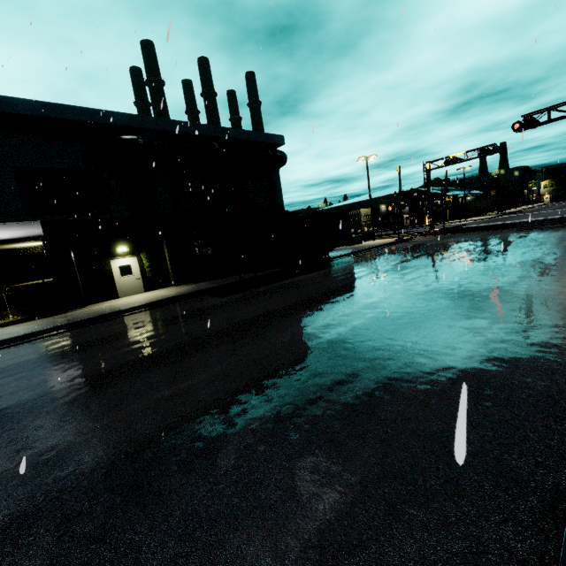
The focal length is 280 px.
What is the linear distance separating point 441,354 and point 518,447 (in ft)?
7.70

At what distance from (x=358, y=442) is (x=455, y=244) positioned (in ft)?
73.2

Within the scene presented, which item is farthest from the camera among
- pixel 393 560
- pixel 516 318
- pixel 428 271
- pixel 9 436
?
pixel 428 271

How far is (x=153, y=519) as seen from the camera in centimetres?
288

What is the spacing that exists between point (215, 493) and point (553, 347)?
594cm

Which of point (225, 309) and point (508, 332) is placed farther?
point (225, 309)

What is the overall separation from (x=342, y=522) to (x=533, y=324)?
603cm

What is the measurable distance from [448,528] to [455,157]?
40541 mm

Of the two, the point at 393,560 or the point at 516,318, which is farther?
the point at 516,318

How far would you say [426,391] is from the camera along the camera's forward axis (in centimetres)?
429

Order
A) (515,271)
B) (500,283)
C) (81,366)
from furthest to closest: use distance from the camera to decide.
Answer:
(515,271) → (500,283) → (81,366)

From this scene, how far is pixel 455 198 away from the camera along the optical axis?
2990 inches

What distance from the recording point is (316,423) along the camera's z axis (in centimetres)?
395

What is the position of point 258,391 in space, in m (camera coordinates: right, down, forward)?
(-0.43, 1.91, 5.00)

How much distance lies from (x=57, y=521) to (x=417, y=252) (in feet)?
70.5

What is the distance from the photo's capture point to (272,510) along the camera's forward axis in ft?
9.12

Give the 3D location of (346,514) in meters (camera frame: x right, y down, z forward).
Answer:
(0.59, 2.16, 2.64)

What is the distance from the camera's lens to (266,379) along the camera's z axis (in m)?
5.36

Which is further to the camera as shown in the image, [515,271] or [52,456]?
[515,271]

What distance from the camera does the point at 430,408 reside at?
12.8 ft

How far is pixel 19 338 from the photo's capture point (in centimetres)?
1115

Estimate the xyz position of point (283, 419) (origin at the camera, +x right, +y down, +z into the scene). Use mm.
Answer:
(6, 1993, 4129)

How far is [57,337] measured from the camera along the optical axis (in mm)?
11148
